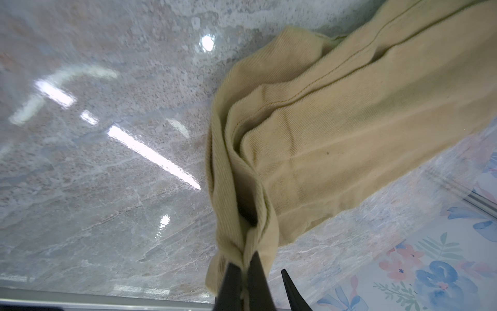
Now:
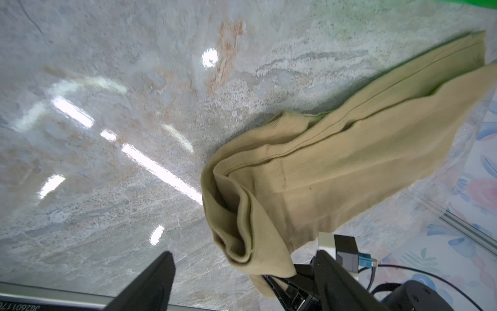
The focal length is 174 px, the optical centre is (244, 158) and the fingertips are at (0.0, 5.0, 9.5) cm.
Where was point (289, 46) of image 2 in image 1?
out of view
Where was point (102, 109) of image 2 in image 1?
out of view
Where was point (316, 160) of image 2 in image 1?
[335, 111]
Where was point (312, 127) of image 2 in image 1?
[328, 54]
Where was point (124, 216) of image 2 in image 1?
[53, 188]
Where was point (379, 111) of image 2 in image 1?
[424, 29]
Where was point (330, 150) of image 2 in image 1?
[355, 94]
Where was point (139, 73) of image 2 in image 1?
out of view
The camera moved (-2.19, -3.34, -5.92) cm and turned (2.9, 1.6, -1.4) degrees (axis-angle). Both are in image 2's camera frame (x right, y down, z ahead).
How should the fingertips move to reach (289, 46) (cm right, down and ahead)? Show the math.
In image 1: out of view, so can't triangulate
Depth by eye ≈ 15.8 cm
Right of the camera ≈ 4.1 cm
Down from the camera ≈ -9.6 cm
From the fingertips = (right, down, depth) - fingertips = (4.1, -9.6, 15.8) - (0.0, 5.0, 9.5) = (4.1, -14.6, 6.3) cm
Between the fingers? no
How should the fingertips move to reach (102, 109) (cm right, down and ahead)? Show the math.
In image 1: out of view, so can't triangulate
Depth by eye ≈ 13.4 cm
Right of the camera ≈ -11.0 cm
Down from the camera ≈ -3.5 cm
From the fingertips = (right, down, depth) - fingertips = (-11.0, -3.5, 13.4) - (0.0, 5.0, 9.5) = (-11.0, -8.5, 3.9) cm
Between the fingers? no
